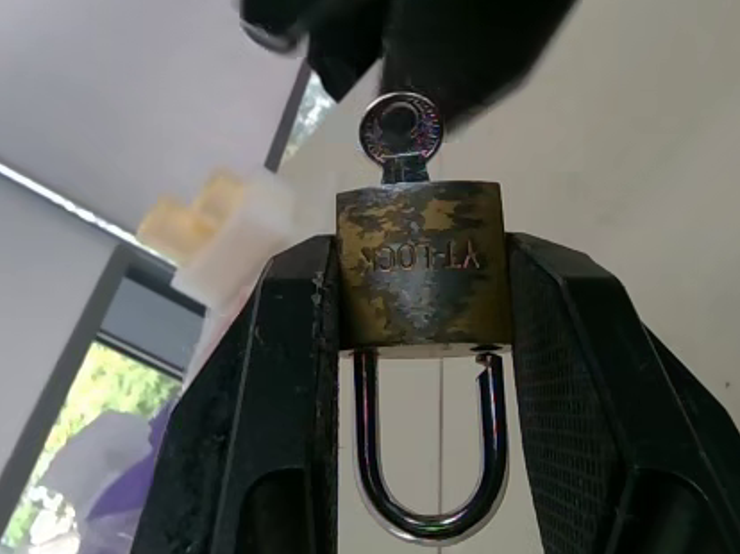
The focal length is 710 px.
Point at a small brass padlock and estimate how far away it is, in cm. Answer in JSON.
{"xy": [419, 240], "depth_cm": 9.3}
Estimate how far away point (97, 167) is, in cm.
94.9
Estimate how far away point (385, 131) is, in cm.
10.6
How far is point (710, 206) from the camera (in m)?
0.238
